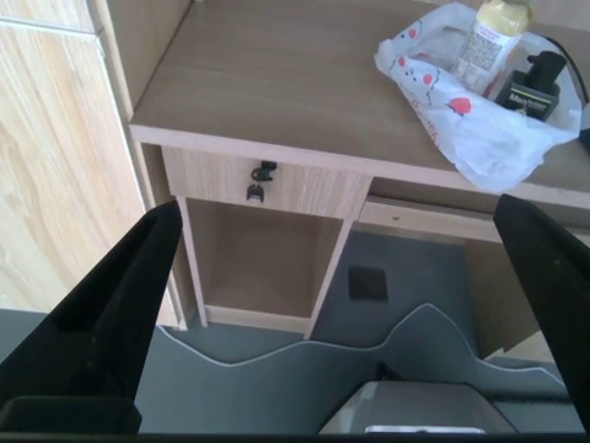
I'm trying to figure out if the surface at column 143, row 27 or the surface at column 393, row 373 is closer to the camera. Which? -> It's the surface at column 143, row 27.
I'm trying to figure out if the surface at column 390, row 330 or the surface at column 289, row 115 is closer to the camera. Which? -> It's the surface at column 289, row 115.
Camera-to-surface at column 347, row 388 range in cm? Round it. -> I'd say 98 cm.
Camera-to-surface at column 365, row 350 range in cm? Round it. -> Maybe 104 cm.
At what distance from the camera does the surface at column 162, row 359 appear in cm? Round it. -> Roughly 97 cm from the viewpoint.
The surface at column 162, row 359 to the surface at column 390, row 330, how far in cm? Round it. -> Somewhere around 59 cm.
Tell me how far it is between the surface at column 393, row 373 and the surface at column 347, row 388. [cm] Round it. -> I'd say 13 cm.
